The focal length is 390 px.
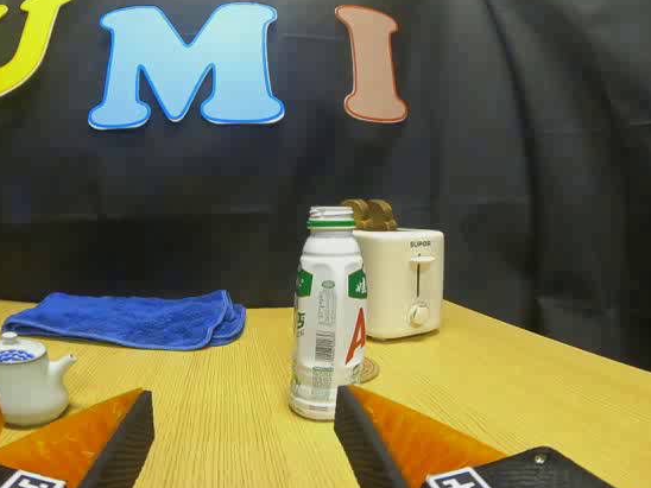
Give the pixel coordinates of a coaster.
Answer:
[366, 371]

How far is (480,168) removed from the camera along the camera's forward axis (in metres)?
0.805

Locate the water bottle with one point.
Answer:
(327, 312)

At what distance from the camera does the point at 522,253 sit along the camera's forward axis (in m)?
0.826

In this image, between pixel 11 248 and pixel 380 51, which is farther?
pixel 380 51

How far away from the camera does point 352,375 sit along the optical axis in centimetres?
29.9

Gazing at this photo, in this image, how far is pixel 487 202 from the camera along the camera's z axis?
2.657ft

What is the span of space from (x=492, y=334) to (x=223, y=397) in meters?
0.409

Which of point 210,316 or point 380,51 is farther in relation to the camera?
point 380,51

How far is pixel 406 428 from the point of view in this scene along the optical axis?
4.53 inches

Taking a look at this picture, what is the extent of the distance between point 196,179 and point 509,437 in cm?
60.4

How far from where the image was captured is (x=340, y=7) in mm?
679

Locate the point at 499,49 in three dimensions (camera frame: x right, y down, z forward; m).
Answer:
(0.506, -0.572, 0.820)

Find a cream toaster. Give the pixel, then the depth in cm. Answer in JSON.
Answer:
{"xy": [404, 281], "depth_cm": 50.1}

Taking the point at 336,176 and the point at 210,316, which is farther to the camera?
the point at 336,176

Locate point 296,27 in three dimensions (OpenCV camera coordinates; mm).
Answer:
(-34, -489, 645)

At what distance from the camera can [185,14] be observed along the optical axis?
0.569m

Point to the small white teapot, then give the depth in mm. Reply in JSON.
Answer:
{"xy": [21, 380], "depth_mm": 201}

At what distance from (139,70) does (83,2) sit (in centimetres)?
25.7

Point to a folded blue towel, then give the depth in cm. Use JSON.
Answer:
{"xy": [128, 319], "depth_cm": 45.7}

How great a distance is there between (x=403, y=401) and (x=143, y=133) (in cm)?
59.5

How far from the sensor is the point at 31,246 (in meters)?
0.533
